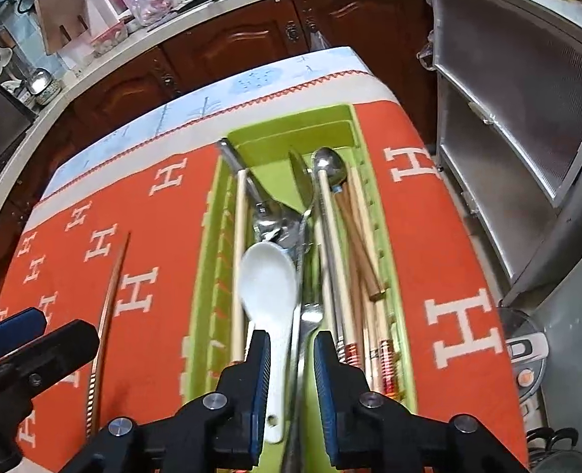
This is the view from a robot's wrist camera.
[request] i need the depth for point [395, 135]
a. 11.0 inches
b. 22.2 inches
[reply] a.
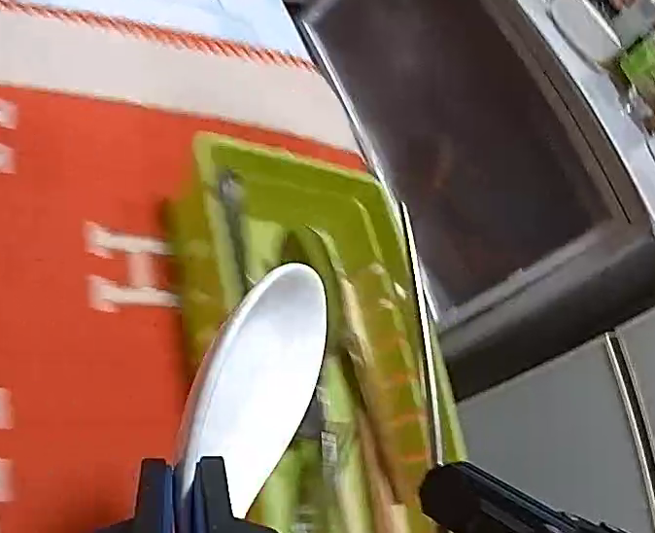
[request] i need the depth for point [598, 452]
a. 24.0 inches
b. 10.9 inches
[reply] a.
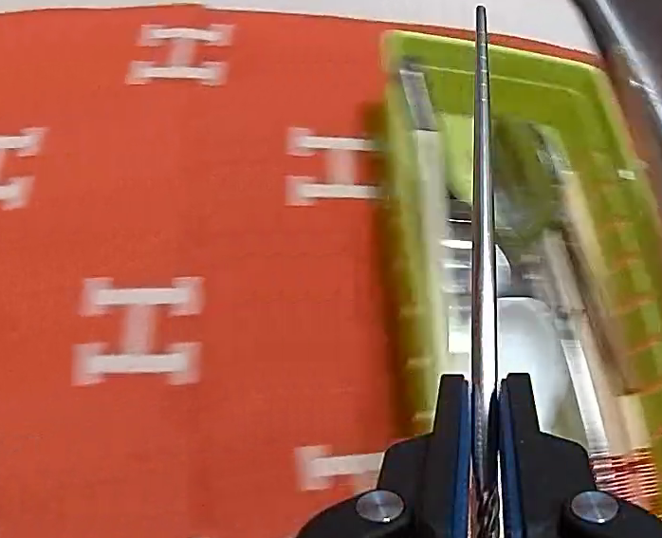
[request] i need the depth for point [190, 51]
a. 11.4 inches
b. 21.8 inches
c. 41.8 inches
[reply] a.
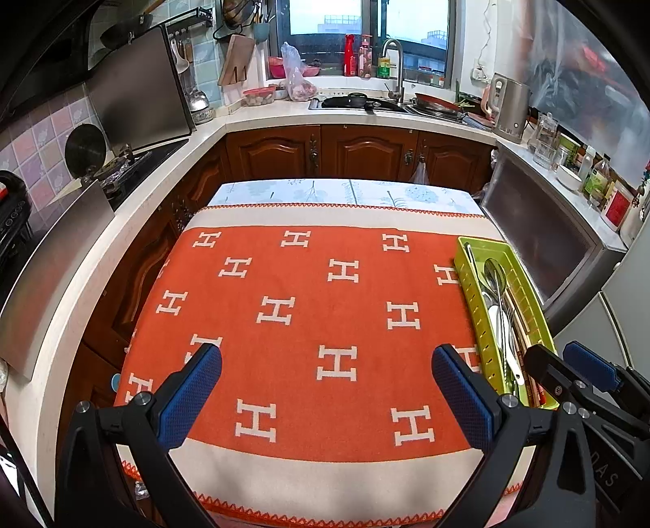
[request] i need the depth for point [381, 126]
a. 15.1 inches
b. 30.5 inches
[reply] b.
